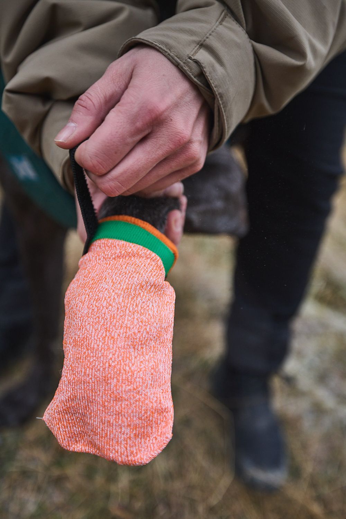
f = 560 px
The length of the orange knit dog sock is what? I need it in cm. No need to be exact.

~16 cm.

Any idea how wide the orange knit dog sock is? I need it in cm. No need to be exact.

~7 cm.

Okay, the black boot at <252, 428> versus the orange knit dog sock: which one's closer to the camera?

The orange knit dog sock.

